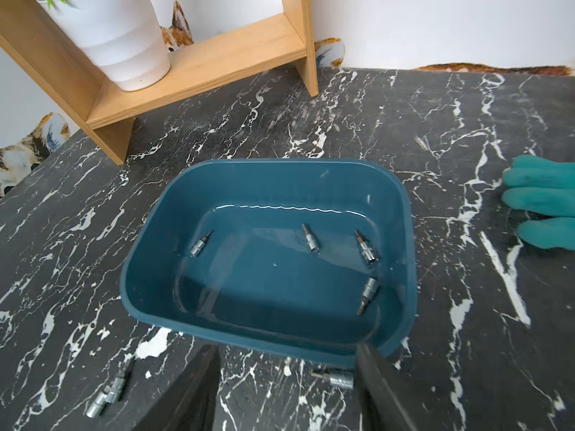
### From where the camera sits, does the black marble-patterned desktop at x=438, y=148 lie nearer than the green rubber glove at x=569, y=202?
No.

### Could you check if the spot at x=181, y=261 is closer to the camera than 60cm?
Yes.

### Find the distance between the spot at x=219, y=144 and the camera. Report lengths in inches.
About 15.7in.

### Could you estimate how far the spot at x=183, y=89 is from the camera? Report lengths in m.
About 0.371m.

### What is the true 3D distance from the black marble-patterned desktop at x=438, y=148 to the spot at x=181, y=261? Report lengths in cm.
About 34.0cm.

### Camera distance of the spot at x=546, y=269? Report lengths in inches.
About 8.3in.

